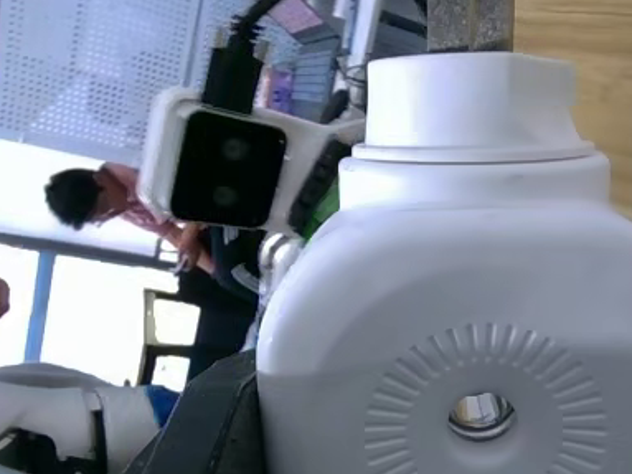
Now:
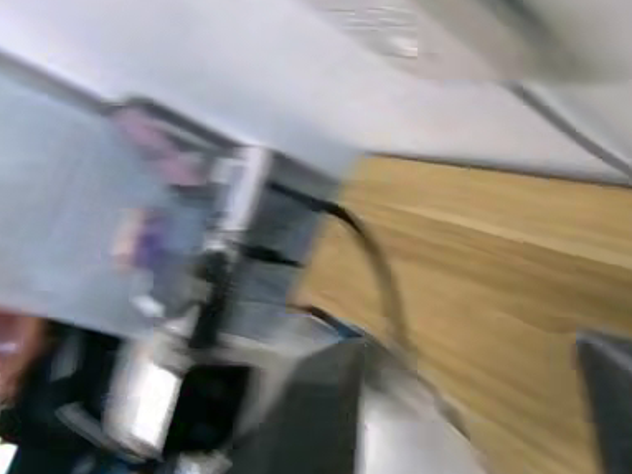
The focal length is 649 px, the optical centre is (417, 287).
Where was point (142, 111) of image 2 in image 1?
out of view
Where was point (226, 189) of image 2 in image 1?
[344, 23]
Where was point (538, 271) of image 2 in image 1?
out of view
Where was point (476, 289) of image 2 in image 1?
[617, 66]
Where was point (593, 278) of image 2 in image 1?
out of view
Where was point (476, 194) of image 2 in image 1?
out of view
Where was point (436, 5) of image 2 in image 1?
out of view
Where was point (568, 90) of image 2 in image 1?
out of view
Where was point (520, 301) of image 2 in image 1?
out of view
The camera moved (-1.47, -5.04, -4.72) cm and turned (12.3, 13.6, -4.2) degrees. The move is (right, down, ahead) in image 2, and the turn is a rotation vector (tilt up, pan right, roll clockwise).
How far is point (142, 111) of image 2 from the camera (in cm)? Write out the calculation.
In image 1: out of view, so can't triangulate
Depth by eye ≈ 117.5 cm
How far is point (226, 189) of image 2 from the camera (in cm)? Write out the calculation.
In image 1: (344, 23)
Lens distortion: small
Corrected for the turn = (344, 23) rotated by (-12.3, -13.6, 4.2) degrees = (205, 156)
Shift in y = 156 - 189 = -33 px
Pixels from centre = 156 - 287 = -131 px
Depth = (focal length * move down - pixels from centre * move ahead) / shift = (649 * (-5.04) - (-131) * (-4.72)) / (-33) = (-3270.96 - 618.32) / (-33) = -3889.28 / (-33) = 117.9 cm
